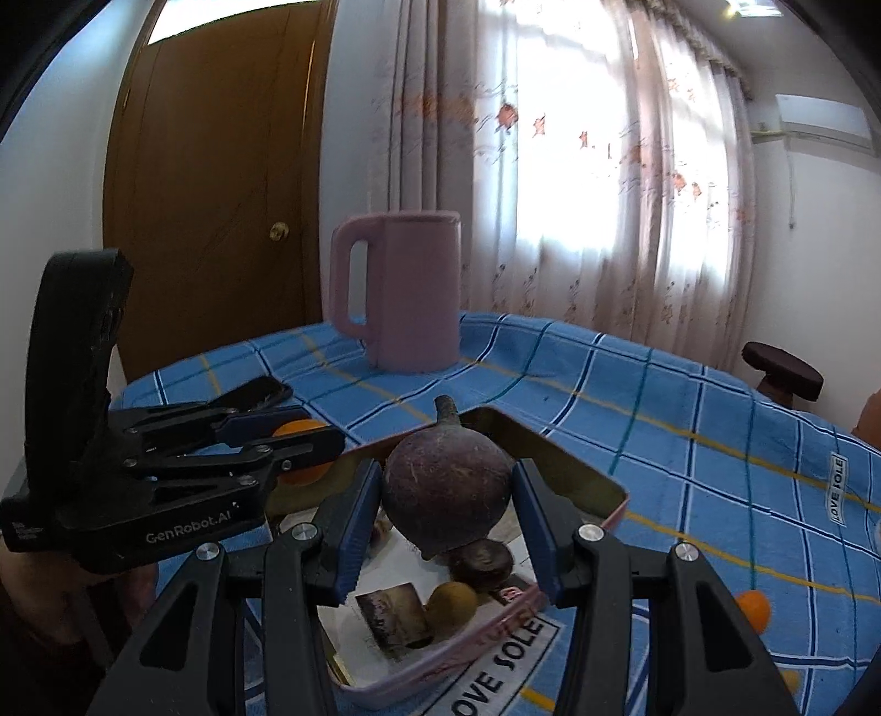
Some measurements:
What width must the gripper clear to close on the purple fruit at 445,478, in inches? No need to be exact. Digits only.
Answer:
2
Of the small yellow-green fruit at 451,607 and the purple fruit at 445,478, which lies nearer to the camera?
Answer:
purple fruit
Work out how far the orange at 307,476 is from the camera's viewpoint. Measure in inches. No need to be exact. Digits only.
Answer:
6
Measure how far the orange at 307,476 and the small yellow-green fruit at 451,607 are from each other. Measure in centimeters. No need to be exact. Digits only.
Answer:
10
